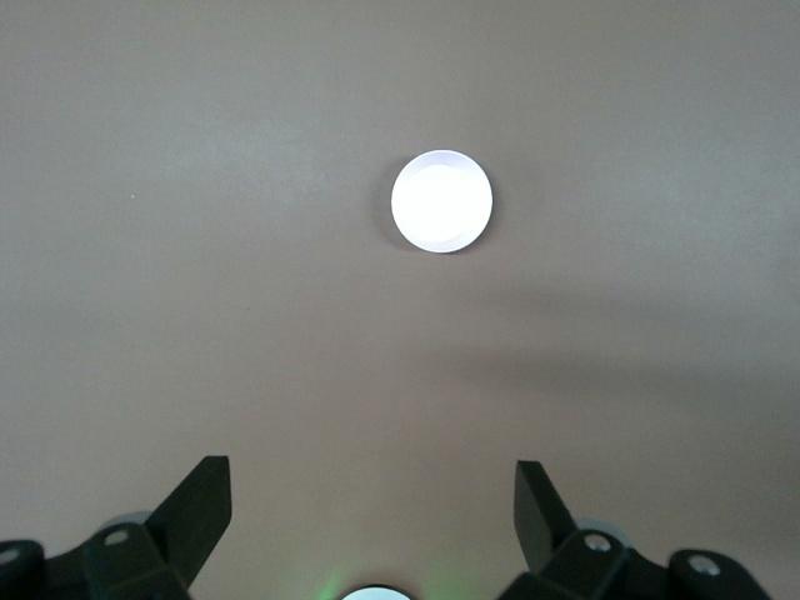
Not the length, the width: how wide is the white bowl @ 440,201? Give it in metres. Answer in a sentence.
To fit around the white bowl @ 440,201, the fingers should spread 0.125 m.
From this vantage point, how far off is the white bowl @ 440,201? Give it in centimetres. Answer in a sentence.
In camera coordinates, the white bowl @ 440,201 has a depth of 61.5 cm.
